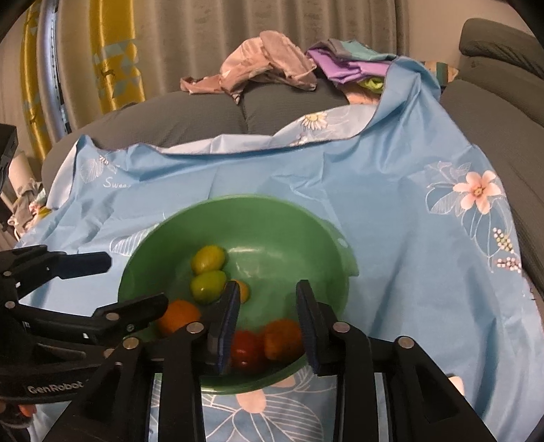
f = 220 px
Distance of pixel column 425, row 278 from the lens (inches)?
The camera depth at pixel column 425, row 278 is 9 inches.
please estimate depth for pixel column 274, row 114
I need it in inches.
Pixel column 274, row 114 lies at roughly 20 inches from the camera.
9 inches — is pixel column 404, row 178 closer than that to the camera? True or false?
false
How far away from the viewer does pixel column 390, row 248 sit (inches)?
The camera sees pixel column 390, row 248 at a depth of 11 inches.
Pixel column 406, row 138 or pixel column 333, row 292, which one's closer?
Of pixel column 333, row 292 and pixel column 406, row 138, the camera is closer to pixel column 333, row 292.
